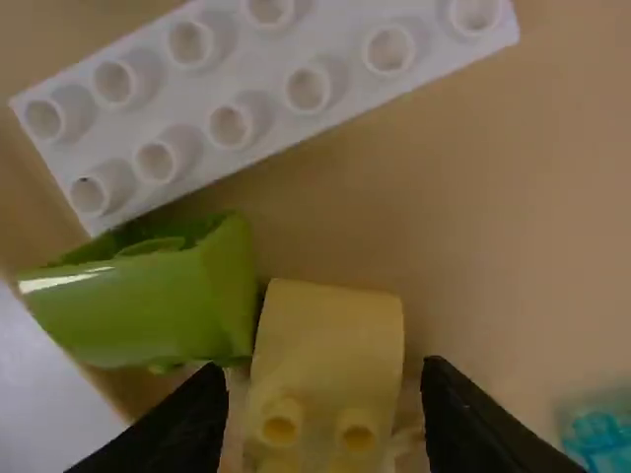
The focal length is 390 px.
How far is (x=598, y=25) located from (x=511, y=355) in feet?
0.251

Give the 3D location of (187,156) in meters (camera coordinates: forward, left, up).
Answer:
(0.081, 0.029, 0.018)

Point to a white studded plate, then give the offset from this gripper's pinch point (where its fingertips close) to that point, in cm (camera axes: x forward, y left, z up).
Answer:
(267, 89), offset (-1.9, 1.2, 6.4)

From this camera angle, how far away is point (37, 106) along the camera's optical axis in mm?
80

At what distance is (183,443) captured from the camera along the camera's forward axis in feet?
0.219

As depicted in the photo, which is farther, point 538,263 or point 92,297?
point 538,263

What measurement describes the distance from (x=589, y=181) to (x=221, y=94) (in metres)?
0.082

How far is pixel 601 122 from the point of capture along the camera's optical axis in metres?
0.082

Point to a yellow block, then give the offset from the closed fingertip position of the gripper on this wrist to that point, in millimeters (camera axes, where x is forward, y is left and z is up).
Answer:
(330, 330), offset (-14, -1, 16)

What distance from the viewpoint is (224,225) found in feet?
0.253

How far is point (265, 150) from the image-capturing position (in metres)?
0.080

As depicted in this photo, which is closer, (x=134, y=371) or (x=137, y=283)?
(x=137, y=283)

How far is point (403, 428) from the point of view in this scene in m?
0.104

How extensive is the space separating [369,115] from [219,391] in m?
0.070

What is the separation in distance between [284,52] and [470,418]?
0.246ft

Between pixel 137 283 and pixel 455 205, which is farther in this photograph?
pixel 455 205

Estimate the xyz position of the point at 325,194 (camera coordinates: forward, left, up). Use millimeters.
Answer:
(89, 0, 11)

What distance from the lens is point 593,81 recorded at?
80mm

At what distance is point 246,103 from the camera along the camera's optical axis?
7.7cm
